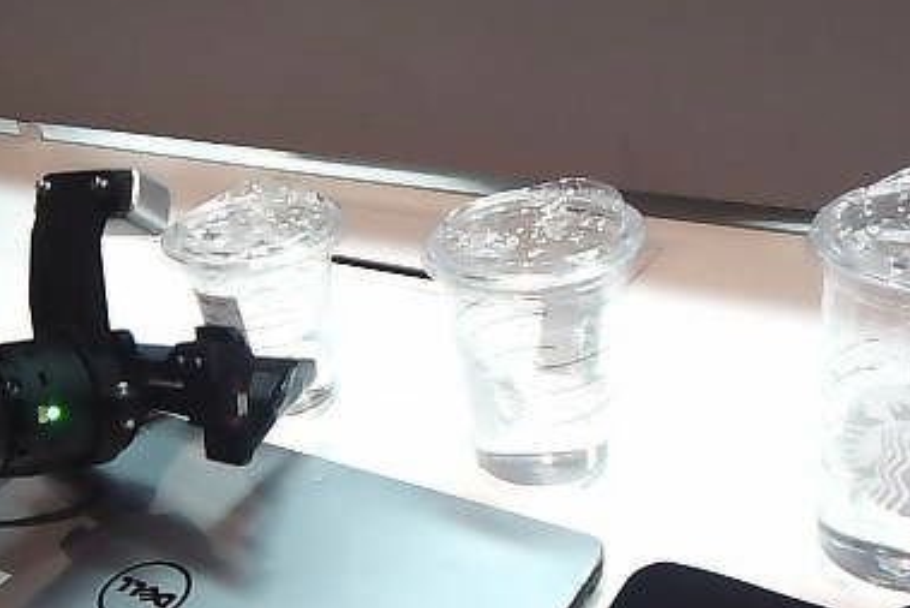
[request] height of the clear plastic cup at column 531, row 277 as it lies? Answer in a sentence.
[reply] The clear plastic cup at column 531, row 277 stands 12.6 centimeters high.
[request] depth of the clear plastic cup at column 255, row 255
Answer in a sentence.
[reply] The z-distance from the camera to the clear plastic cup at column 255, row 255 is 53.2 centimeters.
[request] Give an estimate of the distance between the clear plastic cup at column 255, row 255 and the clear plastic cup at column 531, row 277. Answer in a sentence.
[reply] The clear plastic cup at column 531, row 277 lies at a distance from the clear plastic cup at column 255, row 255 of about 15.1 centimeters.
